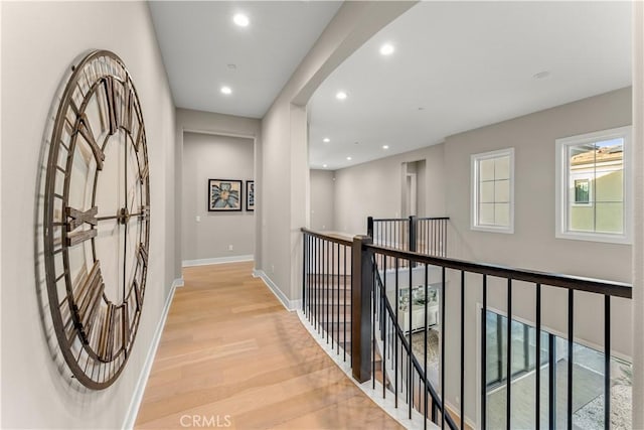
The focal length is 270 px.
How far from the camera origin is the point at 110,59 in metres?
1.26

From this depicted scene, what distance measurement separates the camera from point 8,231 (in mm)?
650

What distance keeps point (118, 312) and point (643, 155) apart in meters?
2.14

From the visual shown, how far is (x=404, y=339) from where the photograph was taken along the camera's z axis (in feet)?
8.15

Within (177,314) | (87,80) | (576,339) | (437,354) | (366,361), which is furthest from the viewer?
(437,354)

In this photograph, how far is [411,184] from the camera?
8.59 m

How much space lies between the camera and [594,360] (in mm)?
4426

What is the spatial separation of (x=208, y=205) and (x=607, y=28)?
6.49m

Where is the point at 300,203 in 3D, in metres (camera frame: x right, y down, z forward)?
(-0.28, -0.14, 3.43)

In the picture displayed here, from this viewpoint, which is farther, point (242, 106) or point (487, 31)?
point (242, 106)

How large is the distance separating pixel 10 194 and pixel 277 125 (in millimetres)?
3500

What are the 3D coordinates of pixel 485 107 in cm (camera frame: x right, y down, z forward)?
(265, -174, 430)

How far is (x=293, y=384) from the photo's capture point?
201cm

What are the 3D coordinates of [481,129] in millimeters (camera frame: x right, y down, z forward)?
(3222, -1728, 5363)

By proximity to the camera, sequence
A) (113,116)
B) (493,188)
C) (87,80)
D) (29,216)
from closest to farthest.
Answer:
1. (29,216)
2. (87,80)
3. (113,116)
4. (493,188)

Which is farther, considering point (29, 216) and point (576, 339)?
point (576, 339)

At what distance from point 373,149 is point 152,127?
616 cm

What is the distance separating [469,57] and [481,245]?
12.4 ft

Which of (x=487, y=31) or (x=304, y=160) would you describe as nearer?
(x=487, y=31)

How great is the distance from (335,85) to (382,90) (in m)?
0.67

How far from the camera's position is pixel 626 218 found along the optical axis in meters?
3.52

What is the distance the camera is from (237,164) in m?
6.31

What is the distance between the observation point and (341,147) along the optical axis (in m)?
7.38
